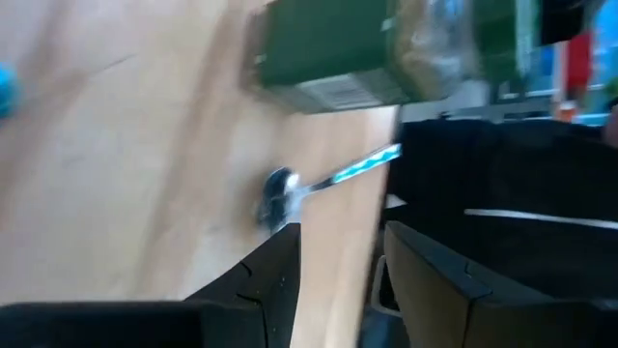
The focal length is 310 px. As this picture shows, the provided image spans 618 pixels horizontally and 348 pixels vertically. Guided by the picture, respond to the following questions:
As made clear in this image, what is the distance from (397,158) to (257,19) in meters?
0.186

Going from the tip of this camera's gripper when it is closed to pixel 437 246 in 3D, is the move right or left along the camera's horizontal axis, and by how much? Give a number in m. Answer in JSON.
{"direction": "right", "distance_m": 0.024}

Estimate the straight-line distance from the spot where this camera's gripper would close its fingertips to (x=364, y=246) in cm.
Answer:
13.4

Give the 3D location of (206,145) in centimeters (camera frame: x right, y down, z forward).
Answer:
(-4.3, -1.3, 12.7)

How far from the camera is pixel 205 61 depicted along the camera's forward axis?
0.409 feet

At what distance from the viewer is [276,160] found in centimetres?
16.0

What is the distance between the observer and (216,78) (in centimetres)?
12.9

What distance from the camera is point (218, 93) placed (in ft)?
0.428

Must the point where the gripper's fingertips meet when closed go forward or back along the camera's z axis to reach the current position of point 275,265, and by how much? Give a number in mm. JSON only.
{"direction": "back", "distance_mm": 37}

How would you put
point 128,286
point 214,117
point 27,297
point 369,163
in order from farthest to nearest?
point 369,163 → point 214,117 → point 128,286 → point 27,297

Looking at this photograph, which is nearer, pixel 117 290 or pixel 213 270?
pixel 117 290

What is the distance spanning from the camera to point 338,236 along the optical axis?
0.207 m

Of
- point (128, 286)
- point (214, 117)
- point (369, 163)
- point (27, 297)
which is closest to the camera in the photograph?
point (27, 297)

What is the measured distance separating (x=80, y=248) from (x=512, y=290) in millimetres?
113

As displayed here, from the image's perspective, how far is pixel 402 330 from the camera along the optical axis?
0.233m

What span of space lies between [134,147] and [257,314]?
7.8cm

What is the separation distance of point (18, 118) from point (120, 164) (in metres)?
0.027

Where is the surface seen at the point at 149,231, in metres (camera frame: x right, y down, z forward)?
(-0.057, 0.019, 0.109)

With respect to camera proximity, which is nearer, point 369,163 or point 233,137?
point 233,137

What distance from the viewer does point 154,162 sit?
11.0 cm

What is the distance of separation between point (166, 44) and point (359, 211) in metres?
0.163

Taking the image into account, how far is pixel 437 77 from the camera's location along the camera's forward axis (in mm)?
107

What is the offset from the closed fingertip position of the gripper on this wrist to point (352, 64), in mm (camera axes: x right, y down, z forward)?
(5, -59, 1)

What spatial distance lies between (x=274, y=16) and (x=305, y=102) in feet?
0.128

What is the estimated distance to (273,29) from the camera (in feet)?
0.438

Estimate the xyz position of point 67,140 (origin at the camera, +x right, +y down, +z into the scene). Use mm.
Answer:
(-71, -11, 90)

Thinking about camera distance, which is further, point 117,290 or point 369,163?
point 369,163
